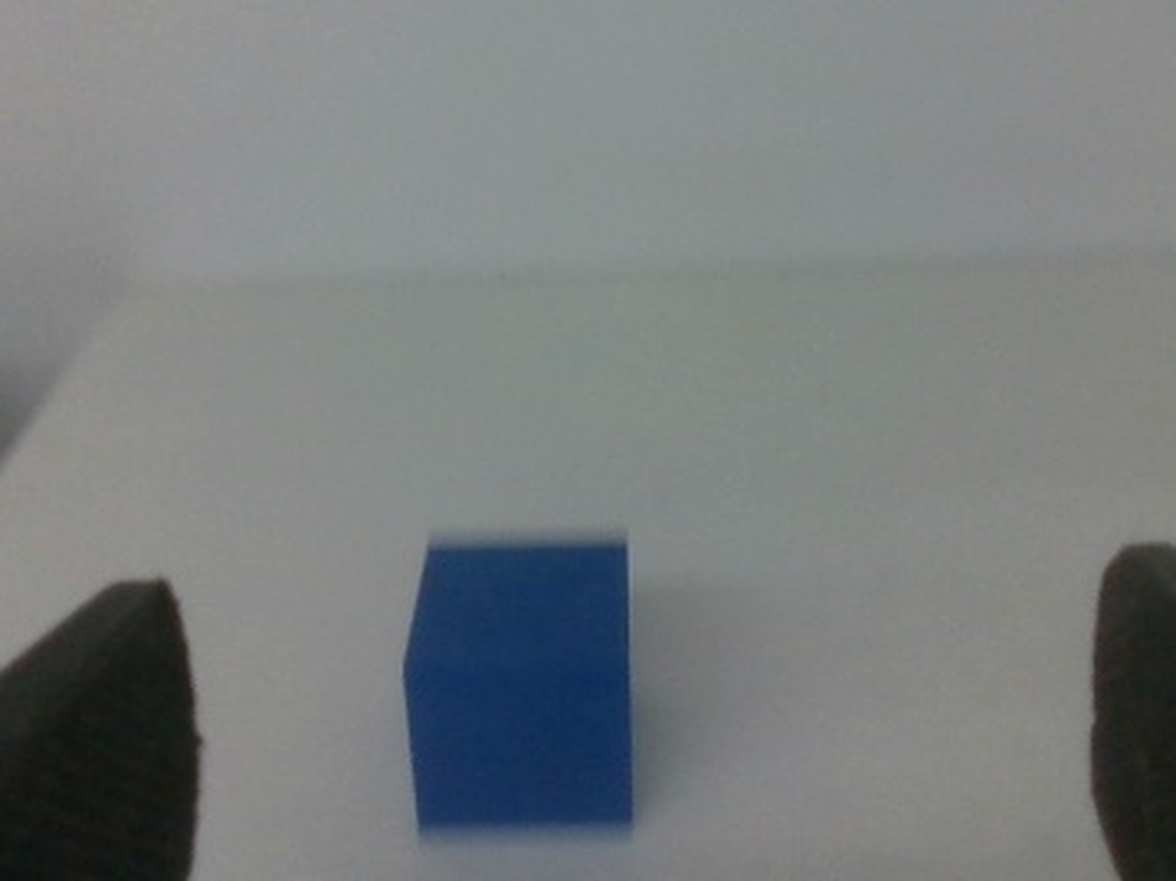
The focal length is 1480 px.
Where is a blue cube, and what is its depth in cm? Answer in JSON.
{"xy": [522, 682], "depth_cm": 32.0}
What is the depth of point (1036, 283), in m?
0.629
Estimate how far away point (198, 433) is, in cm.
53.8
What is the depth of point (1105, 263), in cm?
64.9
